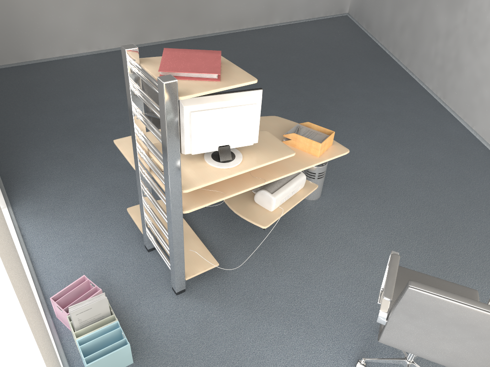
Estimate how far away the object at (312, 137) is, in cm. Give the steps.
Endpoints: (289, 130), (330, 146)
Physical size ≈ 33.2 cm
Size in pixels = √((330 - 289)² + (146 - 130)²) = 44 px
Focal length ≈ 420 px
Distance = focal length · physical size / size in pixels = 420 · 33.2 / 44 = 316.9 cm
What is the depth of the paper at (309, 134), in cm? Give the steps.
Endpoints: (285, 134), (329, 135)
Physical size ≈ 33.1 cm
Size in pixels = √((329 - 285)² + (135 - 134)²) = 44 px
Distance = focal length · physical size / size in pixels = 420 · 33.1 / 44 = 316.0 cm
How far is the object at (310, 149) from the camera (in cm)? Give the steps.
Endpoints: (283, 142), (332, 143)
Physical size ≈ 36.8 cm
Size in pixels = √((332 - 283)² + (143 - 142)²) = 49 px
Distance = focal length · physical size / size in pixels = 420 · 36.8 / 49 = 315.4 cm
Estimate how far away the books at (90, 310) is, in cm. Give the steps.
Endpoints: (71, 320), (109, 304)
Physical size ≈ 24.3 cm
Size in pixels = √((109 - 71)² + (320 - 304)²) = 41 px
Distance = focal length · physical size / size in pixels = 420 · 24.3 / 41 = 248.9 cm
